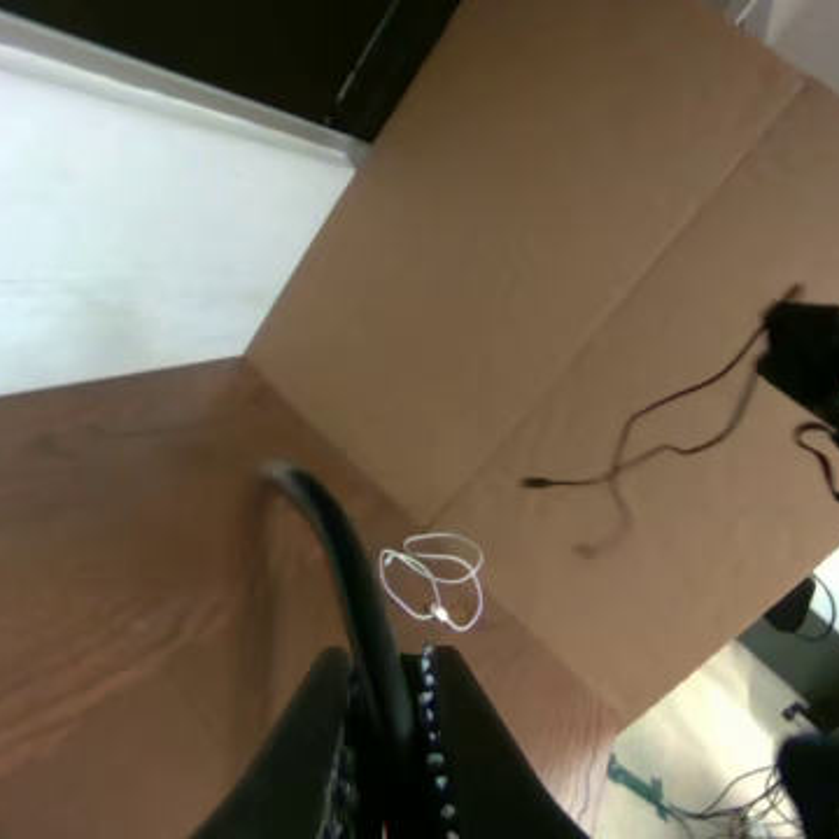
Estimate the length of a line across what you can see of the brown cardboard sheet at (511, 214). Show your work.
True span ≈ 39.8 cm
Opposite edges: (393, 115), (614, 302)
Span in pixels = √((614 − 393)² + (302 − 115)²) = 289 px
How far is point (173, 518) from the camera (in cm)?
84.7
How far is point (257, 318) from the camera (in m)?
1.195
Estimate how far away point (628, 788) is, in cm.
244.9
